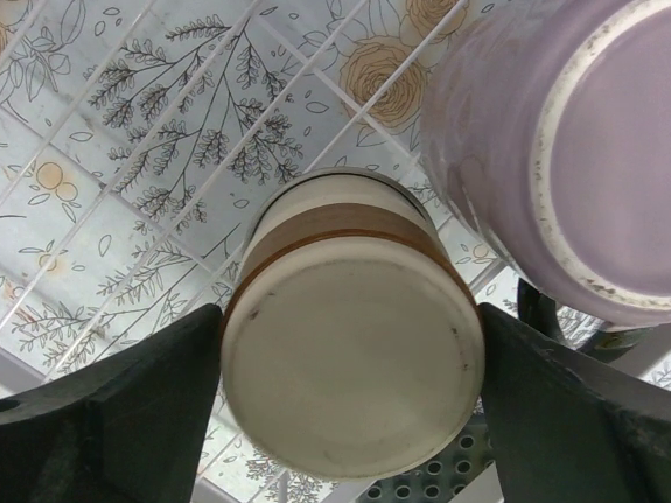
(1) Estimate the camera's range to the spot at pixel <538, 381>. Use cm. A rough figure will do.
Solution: 9 centimetres
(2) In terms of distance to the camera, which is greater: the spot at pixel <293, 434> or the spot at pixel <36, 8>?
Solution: the spot at pixel <36, 8>
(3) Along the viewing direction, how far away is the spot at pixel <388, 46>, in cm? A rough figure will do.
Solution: 22 centimetres
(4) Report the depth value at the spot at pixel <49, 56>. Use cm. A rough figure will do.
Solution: 22 centimetres
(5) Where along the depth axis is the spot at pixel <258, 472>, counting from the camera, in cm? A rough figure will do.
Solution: 28 centimetres
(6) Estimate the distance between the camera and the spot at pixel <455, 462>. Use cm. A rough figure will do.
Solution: 27 centimetres
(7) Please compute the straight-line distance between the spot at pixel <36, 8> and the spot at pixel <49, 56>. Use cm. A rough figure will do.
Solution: 2 centimetres
